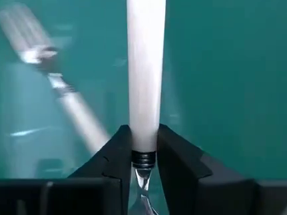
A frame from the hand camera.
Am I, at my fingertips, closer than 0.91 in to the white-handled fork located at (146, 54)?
No.
